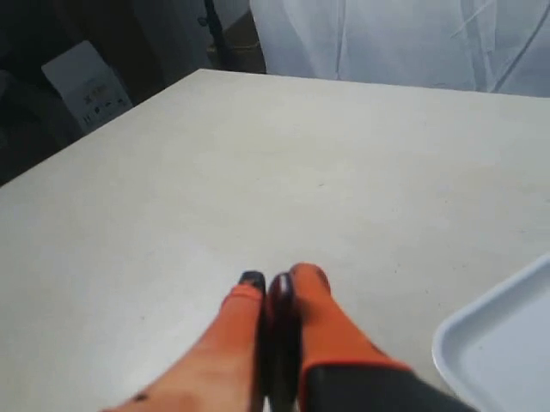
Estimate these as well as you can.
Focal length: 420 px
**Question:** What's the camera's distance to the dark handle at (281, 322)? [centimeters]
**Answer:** 9.3

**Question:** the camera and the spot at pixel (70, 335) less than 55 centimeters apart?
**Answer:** yes

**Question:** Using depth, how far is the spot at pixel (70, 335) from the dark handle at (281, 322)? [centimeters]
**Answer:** 36.7

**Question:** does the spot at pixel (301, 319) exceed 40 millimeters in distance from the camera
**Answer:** yes

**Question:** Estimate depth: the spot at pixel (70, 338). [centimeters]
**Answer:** 38.8

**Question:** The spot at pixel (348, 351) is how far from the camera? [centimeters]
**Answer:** 7.6

